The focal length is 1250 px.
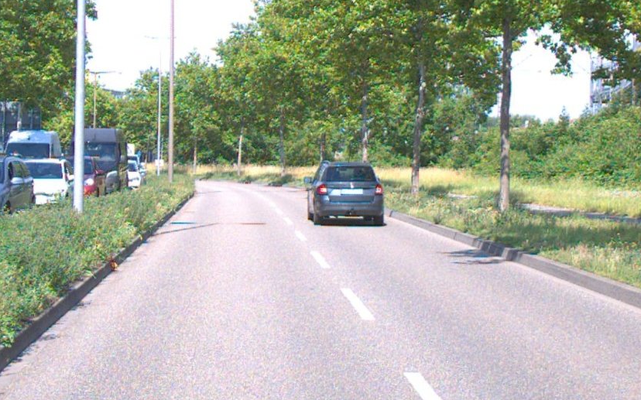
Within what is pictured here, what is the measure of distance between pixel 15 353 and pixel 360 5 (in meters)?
35.2

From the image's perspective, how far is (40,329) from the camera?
10.9 meters

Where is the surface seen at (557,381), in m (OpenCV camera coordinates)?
(1.69, 1.24, 9.09)

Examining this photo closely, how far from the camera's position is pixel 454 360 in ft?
33.0

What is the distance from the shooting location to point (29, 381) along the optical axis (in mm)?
8946

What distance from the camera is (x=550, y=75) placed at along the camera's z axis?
2805 cm

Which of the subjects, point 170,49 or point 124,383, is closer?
point 124,383

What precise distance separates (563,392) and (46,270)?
5.88m

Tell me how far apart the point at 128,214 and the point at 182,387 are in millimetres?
13516

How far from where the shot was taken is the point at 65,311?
40.5 ft

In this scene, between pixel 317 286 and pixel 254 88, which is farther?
pixel 254 88

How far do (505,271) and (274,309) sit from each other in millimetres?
5726

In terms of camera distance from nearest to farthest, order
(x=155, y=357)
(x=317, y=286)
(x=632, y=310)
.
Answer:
(x=155, y=357) → (x=632, y=310) → (x=317, y=286)

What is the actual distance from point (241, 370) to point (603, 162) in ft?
166

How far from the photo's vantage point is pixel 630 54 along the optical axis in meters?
31.7

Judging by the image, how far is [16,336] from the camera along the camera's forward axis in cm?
975

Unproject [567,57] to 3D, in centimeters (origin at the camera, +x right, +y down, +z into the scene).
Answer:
(553, -304, 2817)

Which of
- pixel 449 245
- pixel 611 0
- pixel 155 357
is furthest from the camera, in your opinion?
pixel 611 0

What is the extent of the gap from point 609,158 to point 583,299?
4699 centimetres

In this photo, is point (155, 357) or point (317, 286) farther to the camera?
point (317, 286)

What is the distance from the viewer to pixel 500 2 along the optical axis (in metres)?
27.6

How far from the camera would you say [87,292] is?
14295 millimetres

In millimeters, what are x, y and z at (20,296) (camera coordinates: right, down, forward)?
(-2509, 771, 10392)
